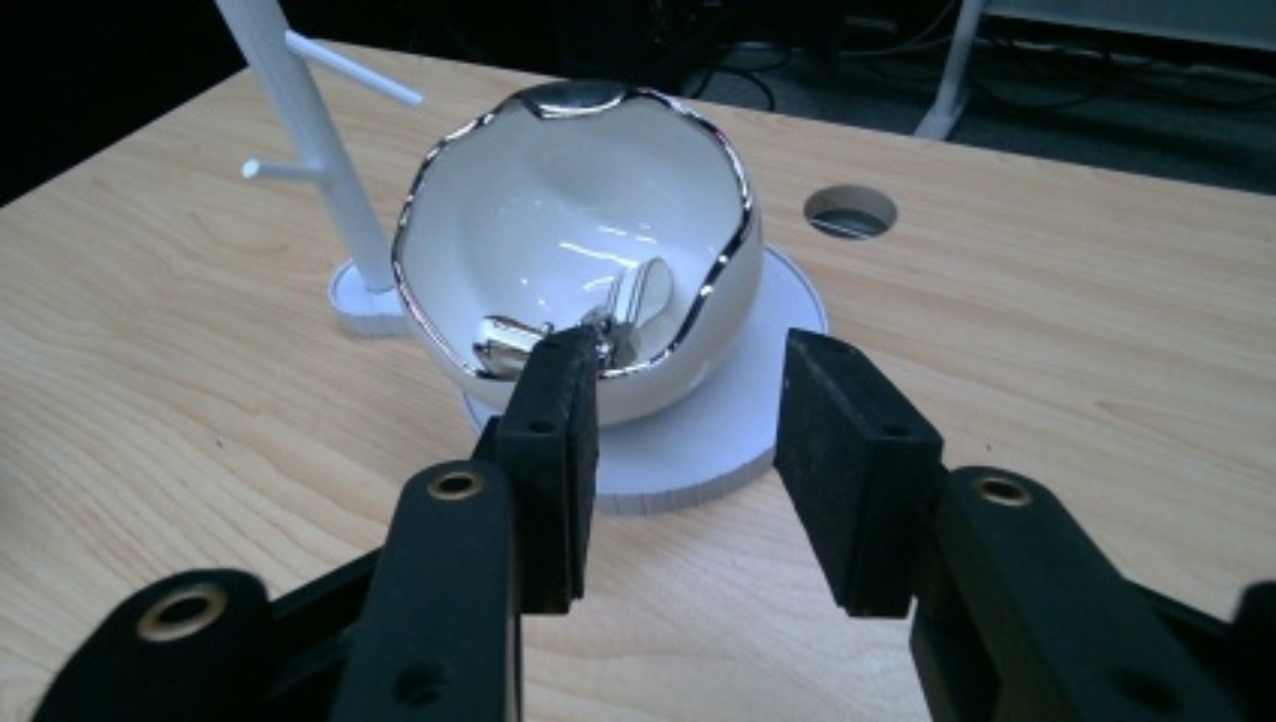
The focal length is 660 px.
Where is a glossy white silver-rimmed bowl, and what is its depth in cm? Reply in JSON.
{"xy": [579, 221], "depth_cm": 29.3}
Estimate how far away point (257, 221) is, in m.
0.418
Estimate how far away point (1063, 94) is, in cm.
158.7
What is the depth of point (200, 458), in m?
0.296
